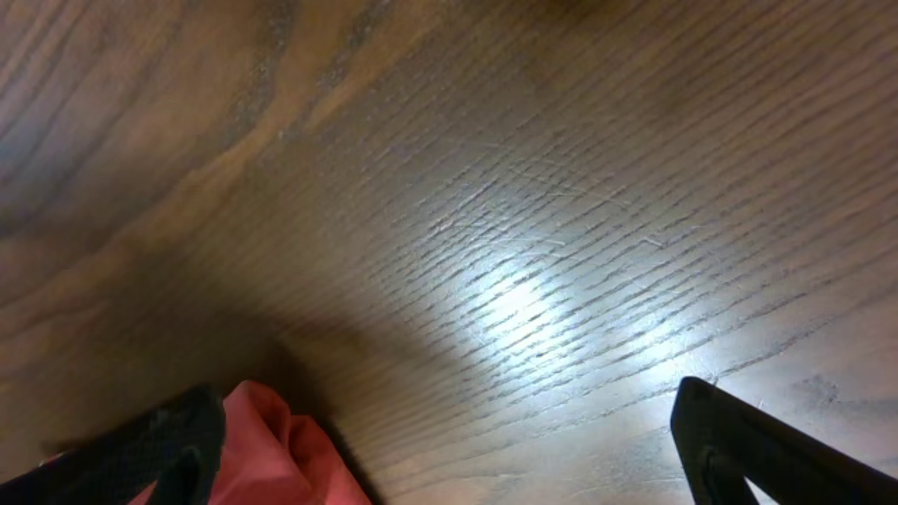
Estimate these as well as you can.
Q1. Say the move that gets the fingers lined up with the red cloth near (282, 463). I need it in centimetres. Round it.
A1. Go 7 centimeters to the left and 8 centimeters down.

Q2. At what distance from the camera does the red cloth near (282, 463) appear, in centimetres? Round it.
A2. Estimated at 18 centimeters.

